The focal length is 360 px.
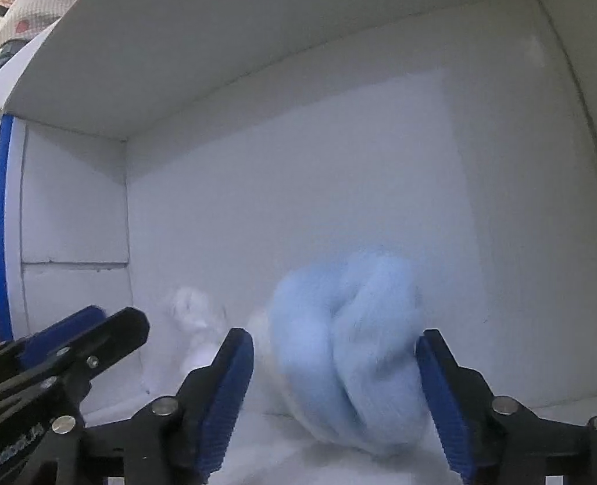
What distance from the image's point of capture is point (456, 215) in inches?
6.10

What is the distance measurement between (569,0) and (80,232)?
0.33 m

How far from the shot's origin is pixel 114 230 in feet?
0.86

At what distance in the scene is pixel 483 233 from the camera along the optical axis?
148 mm

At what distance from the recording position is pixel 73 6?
0.394 ft

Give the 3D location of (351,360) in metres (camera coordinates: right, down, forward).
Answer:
(0.018, 0.041, 0.119)

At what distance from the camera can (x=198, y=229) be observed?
0.23m

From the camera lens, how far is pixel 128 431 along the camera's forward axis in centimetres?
6.9

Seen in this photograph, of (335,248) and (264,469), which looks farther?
(335,248)

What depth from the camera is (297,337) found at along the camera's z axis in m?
0.13

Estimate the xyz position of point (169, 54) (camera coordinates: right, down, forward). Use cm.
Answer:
(-7.9, -11.0, 18.1)

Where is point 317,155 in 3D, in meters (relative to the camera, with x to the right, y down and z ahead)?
(0.010, -0.048, 0.191)

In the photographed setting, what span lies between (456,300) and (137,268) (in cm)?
23.6

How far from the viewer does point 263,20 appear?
0.16m

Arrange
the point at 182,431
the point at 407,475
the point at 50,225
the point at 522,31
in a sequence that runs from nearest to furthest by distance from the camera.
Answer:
the point at 182,431 < the point at 407,475 < the point at 522,31 < the point at 50,225

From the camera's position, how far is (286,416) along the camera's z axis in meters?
0.19

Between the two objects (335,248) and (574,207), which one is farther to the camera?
(335,248)

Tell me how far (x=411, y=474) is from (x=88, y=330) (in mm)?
142

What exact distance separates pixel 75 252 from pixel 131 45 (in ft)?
0.49

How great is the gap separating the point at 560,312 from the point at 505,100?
10.5 centimetres

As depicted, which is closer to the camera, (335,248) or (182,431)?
(182,431)

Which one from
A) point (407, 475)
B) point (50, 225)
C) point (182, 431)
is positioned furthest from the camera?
point (50, 225)

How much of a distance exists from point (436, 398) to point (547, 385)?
86 mm
